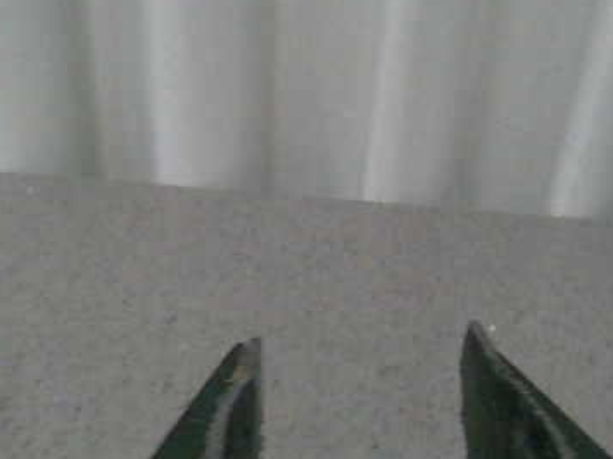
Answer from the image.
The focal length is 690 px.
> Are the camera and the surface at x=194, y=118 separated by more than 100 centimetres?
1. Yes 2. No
2
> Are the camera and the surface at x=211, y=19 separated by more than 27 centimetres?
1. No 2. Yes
2
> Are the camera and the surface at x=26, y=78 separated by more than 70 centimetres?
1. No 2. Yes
1
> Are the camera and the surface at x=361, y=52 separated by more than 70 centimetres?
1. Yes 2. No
2
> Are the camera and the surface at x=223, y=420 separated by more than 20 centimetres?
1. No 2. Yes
1
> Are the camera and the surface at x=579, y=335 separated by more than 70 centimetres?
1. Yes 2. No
2
